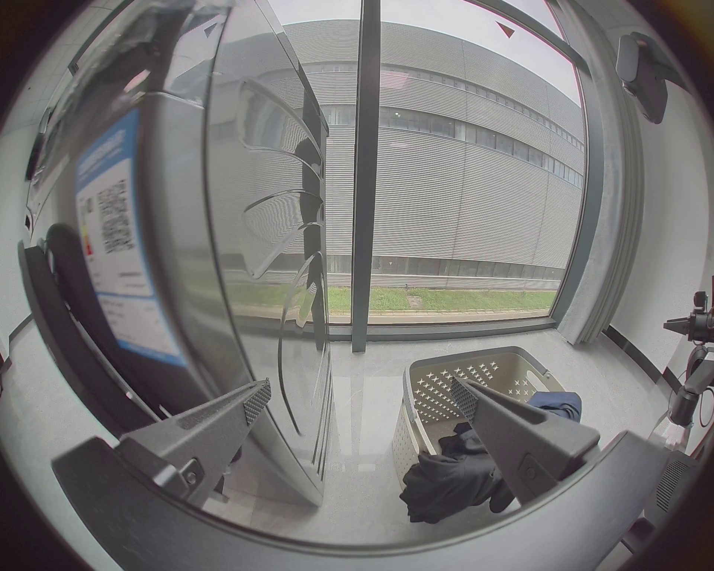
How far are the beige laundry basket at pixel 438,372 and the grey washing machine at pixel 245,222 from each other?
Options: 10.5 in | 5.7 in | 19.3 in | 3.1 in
19.3 in
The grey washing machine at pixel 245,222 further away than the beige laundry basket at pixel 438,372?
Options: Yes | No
No
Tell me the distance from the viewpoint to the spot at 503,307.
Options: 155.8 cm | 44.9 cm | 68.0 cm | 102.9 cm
102.9 cm
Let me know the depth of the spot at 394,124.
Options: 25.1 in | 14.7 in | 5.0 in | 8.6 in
25.1 in
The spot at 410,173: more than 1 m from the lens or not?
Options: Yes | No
No
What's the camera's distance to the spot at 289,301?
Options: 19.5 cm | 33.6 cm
19.5 cm
